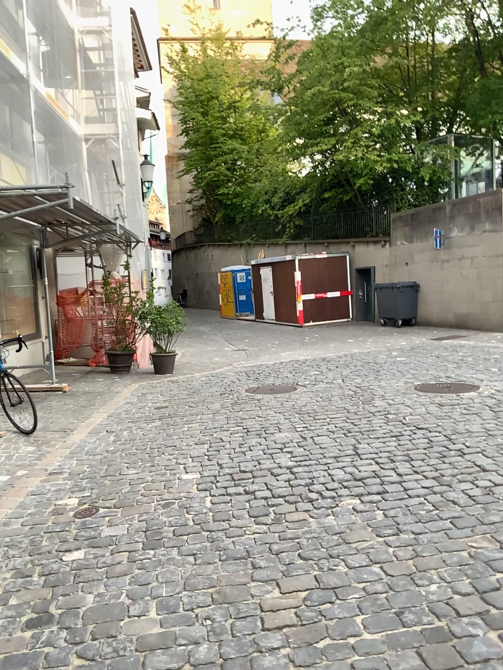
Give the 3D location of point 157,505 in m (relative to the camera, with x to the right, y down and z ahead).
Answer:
(-0.64, 1.15, 3.74)

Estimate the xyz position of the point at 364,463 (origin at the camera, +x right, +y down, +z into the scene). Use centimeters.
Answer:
(86, 101, 433)

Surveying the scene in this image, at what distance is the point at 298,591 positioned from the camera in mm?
2631

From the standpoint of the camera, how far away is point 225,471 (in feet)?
14.2

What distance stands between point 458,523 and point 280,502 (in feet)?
3.63

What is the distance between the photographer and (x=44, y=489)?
4.14 meters

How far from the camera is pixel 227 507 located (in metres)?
3.64

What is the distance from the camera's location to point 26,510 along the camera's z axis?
12.4ft

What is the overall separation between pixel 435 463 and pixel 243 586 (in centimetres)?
208

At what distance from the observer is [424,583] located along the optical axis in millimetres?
2617

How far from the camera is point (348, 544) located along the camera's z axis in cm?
305

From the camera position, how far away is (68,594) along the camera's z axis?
2.74m

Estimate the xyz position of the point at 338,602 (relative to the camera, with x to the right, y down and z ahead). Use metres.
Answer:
(0.39, 1.22, 2.53)

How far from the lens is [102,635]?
241 centimetres
